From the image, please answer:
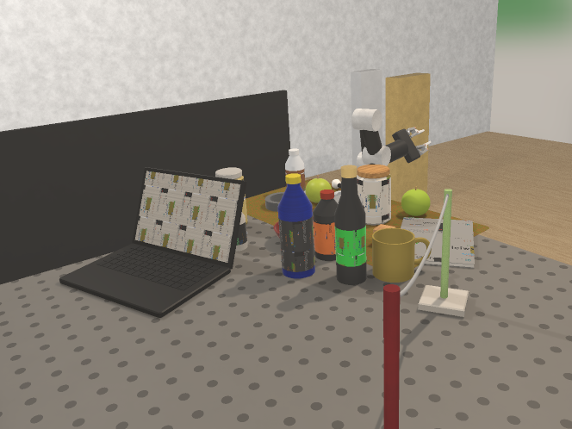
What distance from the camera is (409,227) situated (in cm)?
124.8

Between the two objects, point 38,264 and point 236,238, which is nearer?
point 236,238

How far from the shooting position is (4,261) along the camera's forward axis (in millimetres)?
1364

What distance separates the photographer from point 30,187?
4.433ft

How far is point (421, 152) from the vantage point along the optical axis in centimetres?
160.5

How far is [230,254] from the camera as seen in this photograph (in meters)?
1.103

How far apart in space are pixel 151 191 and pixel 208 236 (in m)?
0.211

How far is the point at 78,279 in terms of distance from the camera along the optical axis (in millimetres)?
1095

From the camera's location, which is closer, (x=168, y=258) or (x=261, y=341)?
(x=261, y=341)

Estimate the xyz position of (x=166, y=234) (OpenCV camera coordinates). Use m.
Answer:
(-0.274, 0.046, 1.203)

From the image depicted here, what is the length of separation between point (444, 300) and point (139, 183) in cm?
95.4

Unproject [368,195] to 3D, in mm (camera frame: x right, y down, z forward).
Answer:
(202, -45, 1273)

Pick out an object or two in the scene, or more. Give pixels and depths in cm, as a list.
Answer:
- laptop (170,244): 119.5 cm
- bottle (350,231): 98.2 cm
- jar (375,192): 126.5 cm
- mug (394,256): 100.0 cm

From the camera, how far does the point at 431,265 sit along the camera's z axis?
3.534 feet

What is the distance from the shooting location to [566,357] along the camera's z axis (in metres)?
0.773

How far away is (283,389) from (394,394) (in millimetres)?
240

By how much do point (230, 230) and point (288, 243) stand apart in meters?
0.142

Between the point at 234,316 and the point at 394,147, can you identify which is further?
the point at 394,147
